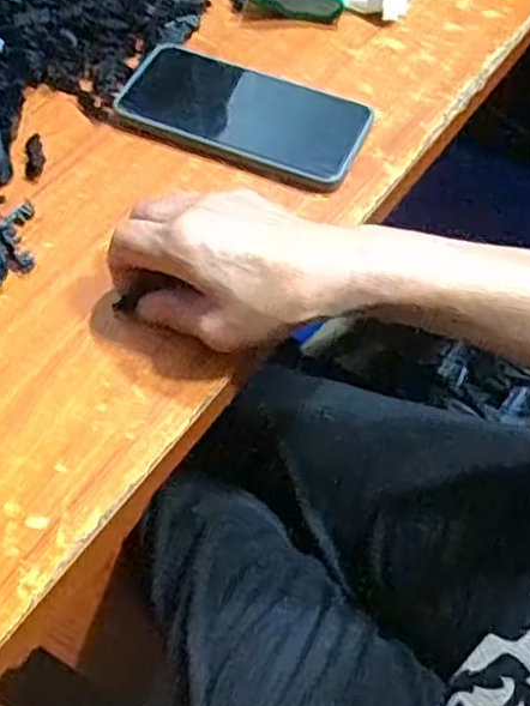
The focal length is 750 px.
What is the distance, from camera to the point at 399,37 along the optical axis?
54.5cm

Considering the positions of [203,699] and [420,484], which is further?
[420,484]

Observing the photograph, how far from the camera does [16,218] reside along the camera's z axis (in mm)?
448

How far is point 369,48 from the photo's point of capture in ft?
1.768

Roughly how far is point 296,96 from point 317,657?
0.359 meters

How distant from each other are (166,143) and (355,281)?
0.203 meters

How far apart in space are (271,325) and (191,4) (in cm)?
32.5

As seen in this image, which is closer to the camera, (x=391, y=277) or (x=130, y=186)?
(x=391, y=277)

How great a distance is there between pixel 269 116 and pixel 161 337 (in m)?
0.171

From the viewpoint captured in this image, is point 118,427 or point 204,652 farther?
point 204,652

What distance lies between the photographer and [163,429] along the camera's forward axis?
15.13 inches

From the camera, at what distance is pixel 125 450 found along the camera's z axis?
0.380 metres

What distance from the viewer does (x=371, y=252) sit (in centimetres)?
36.0

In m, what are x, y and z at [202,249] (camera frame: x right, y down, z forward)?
(-0.031, -0.050, 0.356)

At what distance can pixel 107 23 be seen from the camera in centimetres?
52.6

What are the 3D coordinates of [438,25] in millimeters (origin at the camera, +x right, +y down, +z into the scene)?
(131, -249, 554)

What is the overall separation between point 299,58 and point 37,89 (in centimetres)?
19.1

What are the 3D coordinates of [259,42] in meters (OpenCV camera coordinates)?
(-0.004, -0.234, 0.543)

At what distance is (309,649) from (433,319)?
230mm

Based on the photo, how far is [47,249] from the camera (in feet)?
1.445

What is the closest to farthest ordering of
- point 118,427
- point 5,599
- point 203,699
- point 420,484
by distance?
point 5,599 < point 118,427 < point 203,699 < point 420,484

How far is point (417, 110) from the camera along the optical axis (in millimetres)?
507

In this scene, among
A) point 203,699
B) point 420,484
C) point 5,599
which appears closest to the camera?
point 5,599
